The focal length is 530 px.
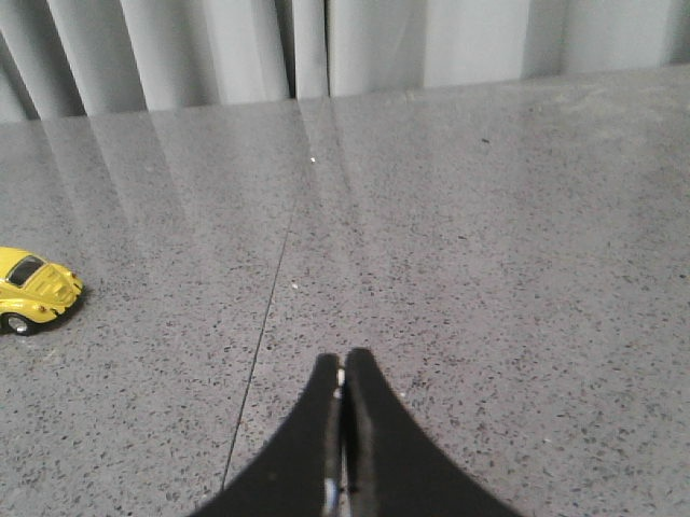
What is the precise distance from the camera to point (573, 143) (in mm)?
472

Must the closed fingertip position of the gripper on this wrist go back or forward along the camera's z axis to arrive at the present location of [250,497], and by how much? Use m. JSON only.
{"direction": "back", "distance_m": 0.052}

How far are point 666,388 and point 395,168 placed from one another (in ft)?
0.920

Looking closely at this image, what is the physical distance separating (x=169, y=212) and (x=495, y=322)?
0.912 feet

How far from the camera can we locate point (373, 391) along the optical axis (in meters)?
0.093

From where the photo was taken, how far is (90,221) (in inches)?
17.22

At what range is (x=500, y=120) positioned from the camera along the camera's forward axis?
21.19 inches

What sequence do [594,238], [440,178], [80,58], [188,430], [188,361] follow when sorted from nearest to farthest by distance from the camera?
[188,430], [188,361], [594,238], [440,178], [80,58]

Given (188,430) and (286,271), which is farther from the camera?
(286,271)

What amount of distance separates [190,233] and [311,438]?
346 millimetres

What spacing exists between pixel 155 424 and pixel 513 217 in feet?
0.869

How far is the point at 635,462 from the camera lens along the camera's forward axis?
0.210 metres

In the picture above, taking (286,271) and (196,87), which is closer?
(286,271)

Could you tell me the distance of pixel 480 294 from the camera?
1.005ft

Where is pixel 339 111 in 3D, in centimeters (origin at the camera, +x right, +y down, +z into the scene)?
(-0.3, -15.6, 61.5)

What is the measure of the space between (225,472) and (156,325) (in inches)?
4.60

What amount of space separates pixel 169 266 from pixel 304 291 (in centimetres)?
10.4

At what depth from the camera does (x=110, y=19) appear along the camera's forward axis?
2.250 ft

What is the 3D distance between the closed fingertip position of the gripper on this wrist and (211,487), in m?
0.135

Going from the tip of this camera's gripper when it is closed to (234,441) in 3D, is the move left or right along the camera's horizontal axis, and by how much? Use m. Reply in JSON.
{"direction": "left", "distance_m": 0.051}

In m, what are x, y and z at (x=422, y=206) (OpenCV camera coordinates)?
(0.061, -0.030, 0.403)

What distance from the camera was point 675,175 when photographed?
40.5cm

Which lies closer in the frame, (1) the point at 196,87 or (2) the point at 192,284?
(2) the point at 192,284

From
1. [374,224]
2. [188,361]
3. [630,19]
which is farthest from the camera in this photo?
[630,19]

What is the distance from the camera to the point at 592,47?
0.641 metres

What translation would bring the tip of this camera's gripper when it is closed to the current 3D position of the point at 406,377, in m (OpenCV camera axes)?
(0.029, 0.032, 0.142)

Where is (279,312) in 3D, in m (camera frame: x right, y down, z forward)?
(-0.036, 0.039, 0.311)
